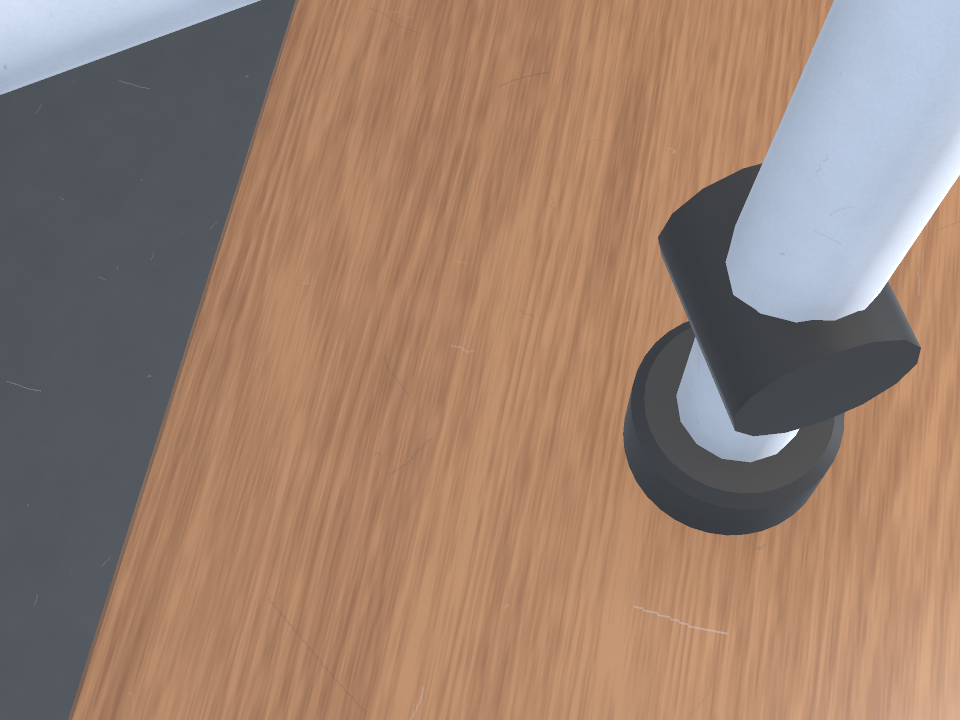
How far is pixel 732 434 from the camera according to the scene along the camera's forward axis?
418mm

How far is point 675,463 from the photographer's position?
1.430 ft

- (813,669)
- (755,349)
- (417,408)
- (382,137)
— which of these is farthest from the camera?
(382,137)

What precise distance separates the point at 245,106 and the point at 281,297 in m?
1.143

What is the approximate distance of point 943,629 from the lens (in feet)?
1.471

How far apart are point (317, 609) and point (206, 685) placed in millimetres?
43

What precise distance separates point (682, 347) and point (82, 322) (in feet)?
3.727

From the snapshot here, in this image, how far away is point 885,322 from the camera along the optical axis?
350 millimetres

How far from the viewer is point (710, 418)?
418 millimetres

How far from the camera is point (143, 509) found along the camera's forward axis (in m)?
0.467

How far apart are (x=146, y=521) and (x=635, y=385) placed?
0.172 metres

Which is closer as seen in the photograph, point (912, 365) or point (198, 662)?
point (912, 365)

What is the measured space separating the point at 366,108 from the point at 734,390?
0.235 meters

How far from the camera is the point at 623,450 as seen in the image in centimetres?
47.5

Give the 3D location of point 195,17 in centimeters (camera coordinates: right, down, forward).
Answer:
(-4.8, -5.7, 22.7)

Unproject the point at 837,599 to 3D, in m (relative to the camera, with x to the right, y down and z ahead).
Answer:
(0.119, 0.080, 0.453)

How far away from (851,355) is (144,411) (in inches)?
46.14

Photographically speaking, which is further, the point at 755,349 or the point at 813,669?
the point at 813,669

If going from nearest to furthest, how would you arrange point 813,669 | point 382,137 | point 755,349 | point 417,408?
point 755,349, point 813,669, point 417,408, point 382,137

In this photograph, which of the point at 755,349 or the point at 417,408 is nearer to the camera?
the point at 755,349

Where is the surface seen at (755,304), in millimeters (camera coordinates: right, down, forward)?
(71, -14, 352)

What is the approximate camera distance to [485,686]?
44.1cm

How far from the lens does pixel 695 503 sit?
0.439 meters
